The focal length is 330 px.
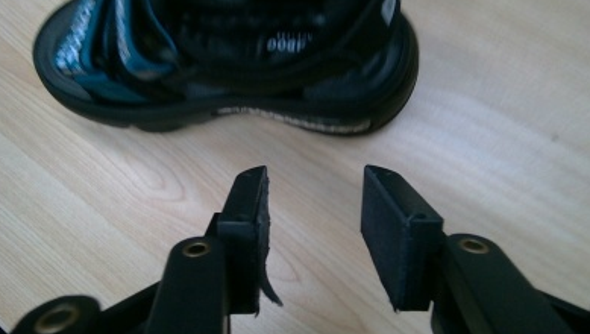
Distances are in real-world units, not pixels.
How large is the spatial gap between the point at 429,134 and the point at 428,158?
0.01 metres

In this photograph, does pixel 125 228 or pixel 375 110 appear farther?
pixel 125 228

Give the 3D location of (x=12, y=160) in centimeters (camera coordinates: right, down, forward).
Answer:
(-17.3, -0.4, 19.8)

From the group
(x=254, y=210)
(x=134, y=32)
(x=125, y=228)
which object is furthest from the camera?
(x=125, y=228)

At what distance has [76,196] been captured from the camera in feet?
0.62

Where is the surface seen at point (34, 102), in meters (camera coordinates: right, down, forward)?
(-0.164, -0.041, 0.203)

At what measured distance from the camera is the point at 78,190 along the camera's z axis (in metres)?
0.19

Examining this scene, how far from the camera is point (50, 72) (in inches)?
6.29

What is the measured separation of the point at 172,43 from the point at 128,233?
4.68 inches

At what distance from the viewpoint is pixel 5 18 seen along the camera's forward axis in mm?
217

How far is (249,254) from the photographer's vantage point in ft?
0.24

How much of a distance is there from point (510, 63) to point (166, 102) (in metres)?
0.18

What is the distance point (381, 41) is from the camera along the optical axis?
11.4cm

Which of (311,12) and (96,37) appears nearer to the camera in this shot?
(96,37)

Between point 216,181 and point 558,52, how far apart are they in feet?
0.63

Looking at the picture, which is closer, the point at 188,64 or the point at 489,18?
the point at 188,64

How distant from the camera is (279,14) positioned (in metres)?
0.16

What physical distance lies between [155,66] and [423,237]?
96 millimetres

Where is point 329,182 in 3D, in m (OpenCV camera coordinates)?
(0.018, 0.008, 0.173)

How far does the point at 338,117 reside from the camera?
155 millimetres

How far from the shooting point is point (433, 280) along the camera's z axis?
2.90 inches

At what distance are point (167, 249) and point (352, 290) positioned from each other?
100 millimetres

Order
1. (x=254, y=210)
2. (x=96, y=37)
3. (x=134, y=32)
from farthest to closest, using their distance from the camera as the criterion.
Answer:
(x=96, y=37)
(x=134, y=32)
(x=254, y=210)
